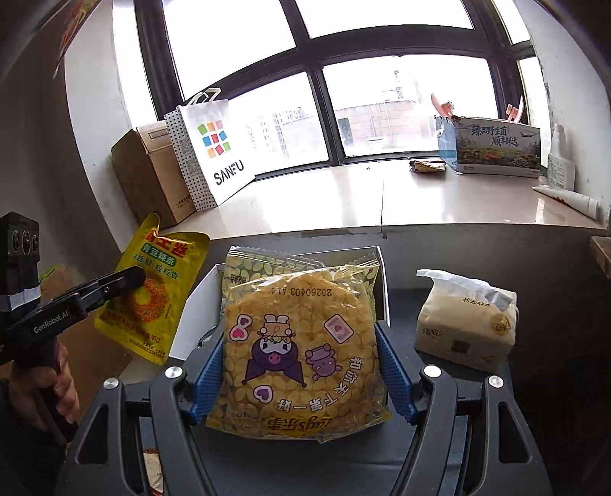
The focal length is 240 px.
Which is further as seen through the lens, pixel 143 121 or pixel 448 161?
pixel 143 121

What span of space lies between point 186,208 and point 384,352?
2.779 feet

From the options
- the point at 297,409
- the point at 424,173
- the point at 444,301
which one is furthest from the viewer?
the point at 424,173

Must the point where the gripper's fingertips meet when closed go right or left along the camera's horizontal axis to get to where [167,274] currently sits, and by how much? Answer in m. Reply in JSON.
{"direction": "left", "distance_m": 0.119}

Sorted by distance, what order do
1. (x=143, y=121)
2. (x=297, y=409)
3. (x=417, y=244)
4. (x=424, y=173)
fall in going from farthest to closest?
(x=143, y=121)
(x=424, y=173)
(x=417, y=244)
(x=297, y=409)

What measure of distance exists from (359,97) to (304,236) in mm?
656

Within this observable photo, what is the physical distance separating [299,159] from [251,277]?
35.85 inches

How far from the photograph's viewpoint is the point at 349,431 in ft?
0.290

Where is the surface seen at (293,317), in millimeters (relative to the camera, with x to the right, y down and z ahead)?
(-4, 24, 105)

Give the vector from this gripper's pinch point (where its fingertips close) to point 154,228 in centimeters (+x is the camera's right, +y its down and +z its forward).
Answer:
(-13.7, -6.9, 5.7)

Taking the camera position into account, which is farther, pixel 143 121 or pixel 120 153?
pixel 143 121

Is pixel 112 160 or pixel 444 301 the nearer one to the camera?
pixel 444 301

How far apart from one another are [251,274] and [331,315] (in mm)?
47

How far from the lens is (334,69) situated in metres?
0.637

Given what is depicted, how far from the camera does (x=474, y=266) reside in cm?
32.5

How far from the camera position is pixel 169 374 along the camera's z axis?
0.224 ft

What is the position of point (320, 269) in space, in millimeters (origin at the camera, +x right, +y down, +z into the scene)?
(10, 3, 123)

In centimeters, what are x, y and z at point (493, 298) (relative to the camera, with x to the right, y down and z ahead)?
(19.6, 3.5, 17.8)

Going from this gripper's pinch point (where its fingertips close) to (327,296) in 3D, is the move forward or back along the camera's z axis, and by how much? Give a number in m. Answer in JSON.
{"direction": "back", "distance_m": 0.018}

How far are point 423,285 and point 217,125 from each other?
2.871ft

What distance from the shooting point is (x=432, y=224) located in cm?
32.2

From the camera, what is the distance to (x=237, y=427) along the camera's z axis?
0.084 meters

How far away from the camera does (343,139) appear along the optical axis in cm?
80.2

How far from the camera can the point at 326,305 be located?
0.109 m

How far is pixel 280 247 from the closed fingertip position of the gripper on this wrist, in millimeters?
325

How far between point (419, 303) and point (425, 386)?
0.340 metres

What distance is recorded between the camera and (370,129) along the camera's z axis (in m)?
0.747
